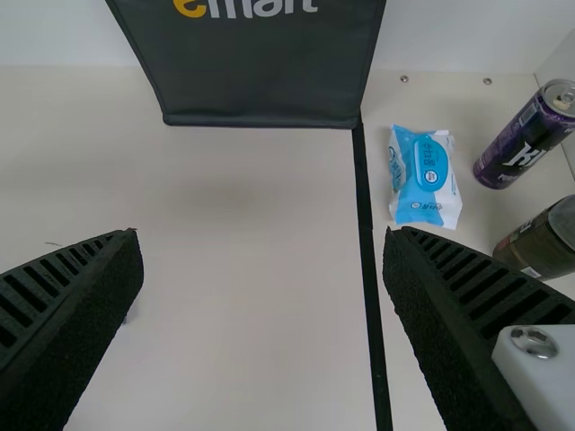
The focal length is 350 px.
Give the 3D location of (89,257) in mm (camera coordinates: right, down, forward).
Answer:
(-54, 11, 95)

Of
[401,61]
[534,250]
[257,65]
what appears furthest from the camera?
[401,61]

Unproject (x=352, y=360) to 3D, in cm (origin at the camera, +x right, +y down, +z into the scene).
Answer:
(7.4, 16.7, 40.4)

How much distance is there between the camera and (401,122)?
21.77 inches

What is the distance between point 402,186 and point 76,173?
0.456 metres

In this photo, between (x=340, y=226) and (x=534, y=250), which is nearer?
(x=534, y=250)

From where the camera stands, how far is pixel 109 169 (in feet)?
1.671

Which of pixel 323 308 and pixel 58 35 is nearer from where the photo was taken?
pixel 323 308

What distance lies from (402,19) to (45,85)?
1.900 feet

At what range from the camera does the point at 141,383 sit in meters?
0.391

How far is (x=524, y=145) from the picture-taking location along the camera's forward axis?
16.49 inches

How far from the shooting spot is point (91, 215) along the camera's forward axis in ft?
1.569

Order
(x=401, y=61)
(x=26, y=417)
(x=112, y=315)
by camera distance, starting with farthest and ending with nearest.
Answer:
(x=401, y=61), (x=112, y=315), (x=26, y=417)

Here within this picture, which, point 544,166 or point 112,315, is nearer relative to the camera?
point 112,315

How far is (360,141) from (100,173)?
386mm

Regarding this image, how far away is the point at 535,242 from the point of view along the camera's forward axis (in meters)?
0.374

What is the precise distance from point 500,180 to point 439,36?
248mm

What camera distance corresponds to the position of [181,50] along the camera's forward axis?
42.8 centimetres

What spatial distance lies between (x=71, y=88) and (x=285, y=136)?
36.5cm

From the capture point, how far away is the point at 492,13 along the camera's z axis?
1.686ft

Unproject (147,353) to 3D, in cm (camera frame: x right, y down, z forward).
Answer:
(-16.2, 16.0, 40.4)

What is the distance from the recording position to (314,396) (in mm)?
387

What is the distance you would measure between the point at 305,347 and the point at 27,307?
368mm
